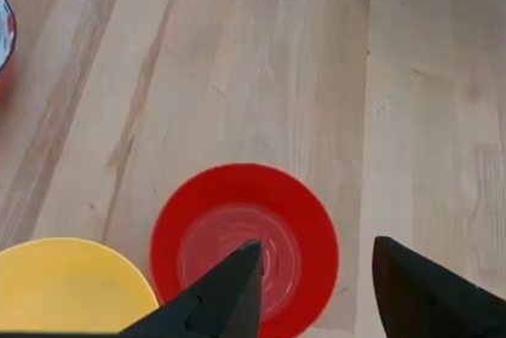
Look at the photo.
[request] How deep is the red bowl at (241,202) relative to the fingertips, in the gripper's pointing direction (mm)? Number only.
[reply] 171
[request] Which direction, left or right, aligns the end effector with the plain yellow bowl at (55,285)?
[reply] left
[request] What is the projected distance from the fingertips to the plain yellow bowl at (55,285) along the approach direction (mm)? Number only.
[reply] 113
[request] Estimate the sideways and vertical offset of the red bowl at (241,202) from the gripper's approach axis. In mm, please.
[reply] left: 37, down: 57
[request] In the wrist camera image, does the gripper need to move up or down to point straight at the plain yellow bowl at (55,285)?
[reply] down
